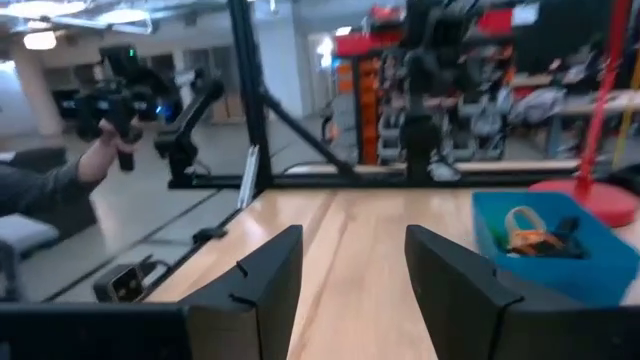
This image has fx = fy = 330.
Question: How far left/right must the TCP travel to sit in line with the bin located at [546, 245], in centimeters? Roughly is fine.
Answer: The arm's lateral step to align the jaws with the bin located at [546, 245] is 25 centimeters to the right.

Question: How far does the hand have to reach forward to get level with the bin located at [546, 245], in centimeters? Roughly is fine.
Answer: The fingertips would draw even with the bin located at [546, 245] after a forward move of 23 centimeters.

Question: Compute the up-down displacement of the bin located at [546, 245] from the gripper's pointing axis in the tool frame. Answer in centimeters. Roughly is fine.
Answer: Aligning the fingers with the bin located at [546, 245], as seen in the wrist camera, takes a vertical move of 15 centimeters down.

